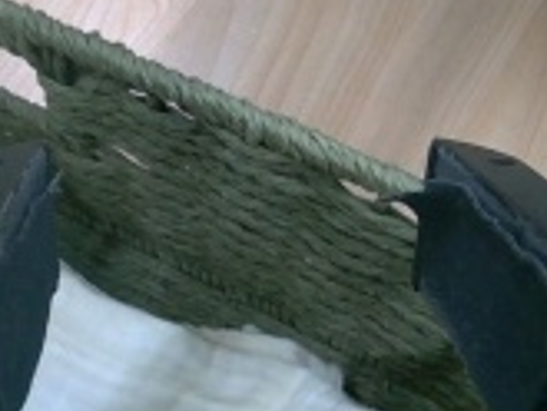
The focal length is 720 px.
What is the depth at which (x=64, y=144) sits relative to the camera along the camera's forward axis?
0.202 m

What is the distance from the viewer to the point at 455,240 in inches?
4.18

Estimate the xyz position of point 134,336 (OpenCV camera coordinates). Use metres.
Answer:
(-0.041, 0.038, 0.206)

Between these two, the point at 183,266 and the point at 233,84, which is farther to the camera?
the point at 233,84

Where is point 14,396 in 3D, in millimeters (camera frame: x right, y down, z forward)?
(-31, 23, 84)

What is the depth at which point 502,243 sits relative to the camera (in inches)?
3.69

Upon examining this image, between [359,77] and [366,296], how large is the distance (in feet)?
0.441

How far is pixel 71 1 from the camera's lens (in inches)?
12.31

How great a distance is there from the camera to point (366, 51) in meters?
0.314

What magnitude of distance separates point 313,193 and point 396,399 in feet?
0.315

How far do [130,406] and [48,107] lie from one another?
0.088m

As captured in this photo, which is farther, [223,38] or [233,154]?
[223,38]

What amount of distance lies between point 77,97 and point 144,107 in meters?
0.022

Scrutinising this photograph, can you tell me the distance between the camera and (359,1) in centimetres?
32.7

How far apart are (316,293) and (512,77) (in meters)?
0.156

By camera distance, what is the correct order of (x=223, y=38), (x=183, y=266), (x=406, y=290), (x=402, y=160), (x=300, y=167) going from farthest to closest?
(x=223, y=38) > (x=402, y=160) > (x=183, y=266) > (x=406, y=290) > (x=300, y=167)

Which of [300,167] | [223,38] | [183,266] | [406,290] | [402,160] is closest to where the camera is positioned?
[300,167]

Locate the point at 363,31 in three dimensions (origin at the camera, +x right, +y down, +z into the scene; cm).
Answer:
(3.8, -7.5, 31.9)

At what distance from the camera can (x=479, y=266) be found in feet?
0.325

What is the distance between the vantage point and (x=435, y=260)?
11.5 centimetres

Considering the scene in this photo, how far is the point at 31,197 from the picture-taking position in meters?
0.094

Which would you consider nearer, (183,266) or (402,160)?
(183,266)
